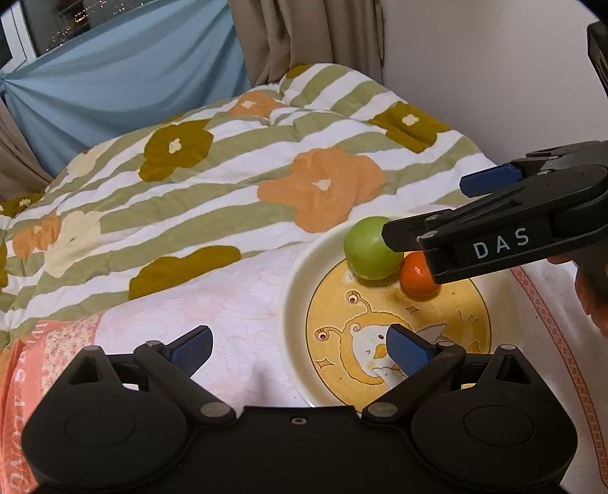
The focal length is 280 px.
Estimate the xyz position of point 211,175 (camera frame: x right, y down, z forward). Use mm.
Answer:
(-221, -223, 667)

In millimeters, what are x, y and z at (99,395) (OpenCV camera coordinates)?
(-54, 35, 56)

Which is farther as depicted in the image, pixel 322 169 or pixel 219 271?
pixel 322 169

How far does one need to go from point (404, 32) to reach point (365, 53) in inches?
9.75

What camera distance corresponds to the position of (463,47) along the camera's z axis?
2.025 feet

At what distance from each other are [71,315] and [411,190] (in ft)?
2.75

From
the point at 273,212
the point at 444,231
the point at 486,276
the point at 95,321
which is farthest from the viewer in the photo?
the point at 273,212

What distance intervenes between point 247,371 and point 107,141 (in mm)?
1078

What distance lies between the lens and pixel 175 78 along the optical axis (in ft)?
3.29

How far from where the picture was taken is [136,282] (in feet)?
1.76

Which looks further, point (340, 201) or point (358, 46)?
point (358, 46)

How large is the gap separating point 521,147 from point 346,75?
63.2 cm

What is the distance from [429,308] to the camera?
0.738ft

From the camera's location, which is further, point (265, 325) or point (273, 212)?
point (273, 212)

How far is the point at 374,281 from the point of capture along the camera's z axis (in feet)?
0.81

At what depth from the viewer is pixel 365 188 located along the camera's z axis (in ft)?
1.93

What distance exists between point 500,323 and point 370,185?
45.5 centimetres

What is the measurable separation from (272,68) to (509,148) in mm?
924

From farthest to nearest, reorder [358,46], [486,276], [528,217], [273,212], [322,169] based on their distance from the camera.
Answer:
[358,46], [322,169], [273,212], [486,276], [528,217]

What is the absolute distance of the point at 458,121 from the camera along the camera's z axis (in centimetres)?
84.2

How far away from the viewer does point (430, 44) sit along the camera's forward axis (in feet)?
2.43

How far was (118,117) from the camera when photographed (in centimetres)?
100.8

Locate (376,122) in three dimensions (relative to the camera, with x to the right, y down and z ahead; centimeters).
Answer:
(23.2, -42.5, 75.4)
